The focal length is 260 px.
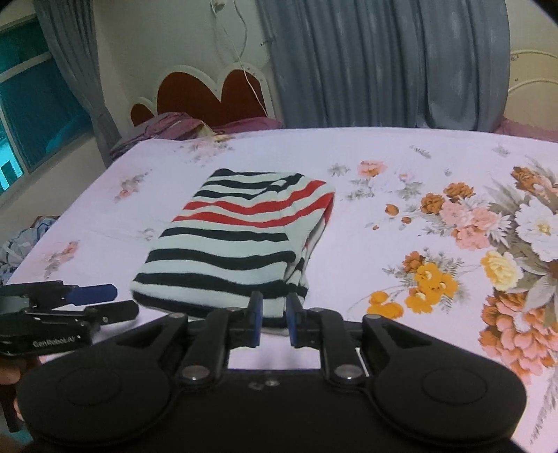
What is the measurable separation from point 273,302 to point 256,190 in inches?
8.38

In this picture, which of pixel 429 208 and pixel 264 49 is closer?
pixel 429 208

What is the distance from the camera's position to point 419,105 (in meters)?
1.247

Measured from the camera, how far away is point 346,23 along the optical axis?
3.554 ft

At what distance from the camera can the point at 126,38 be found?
4.898 ft

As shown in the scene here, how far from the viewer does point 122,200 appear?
0.571 metres

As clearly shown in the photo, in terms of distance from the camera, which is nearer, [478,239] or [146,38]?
[478,239]

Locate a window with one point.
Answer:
[31, 112]

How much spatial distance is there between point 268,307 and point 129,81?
99.08 inches

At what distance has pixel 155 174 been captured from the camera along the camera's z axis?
2.066 feet

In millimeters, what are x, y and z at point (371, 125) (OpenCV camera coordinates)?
(622, -707, 1466)

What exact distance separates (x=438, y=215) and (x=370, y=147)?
0.249 m

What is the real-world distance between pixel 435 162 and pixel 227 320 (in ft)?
1.619

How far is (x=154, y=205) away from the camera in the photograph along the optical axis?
0.507 metres

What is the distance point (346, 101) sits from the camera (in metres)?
1.418

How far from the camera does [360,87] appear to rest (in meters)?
1.333

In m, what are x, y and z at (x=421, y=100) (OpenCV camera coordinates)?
(0.890, -0.823, 1.215)

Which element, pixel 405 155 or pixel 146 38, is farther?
pixel 146 38
